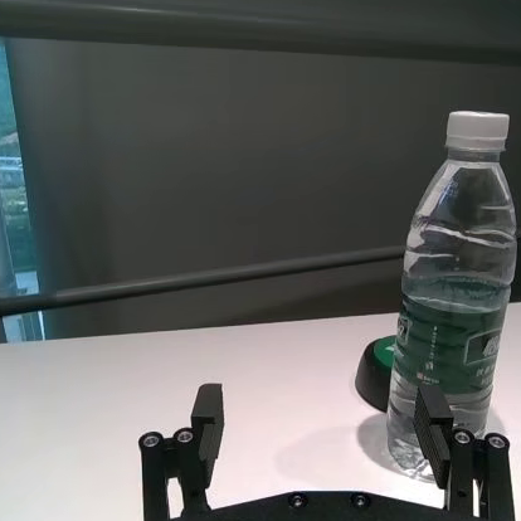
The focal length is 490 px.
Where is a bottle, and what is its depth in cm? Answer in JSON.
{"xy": [462, 239], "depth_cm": 26.2}
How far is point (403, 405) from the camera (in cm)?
31.2
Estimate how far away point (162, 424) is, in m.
0.362
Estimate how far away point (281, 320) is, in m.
1.057
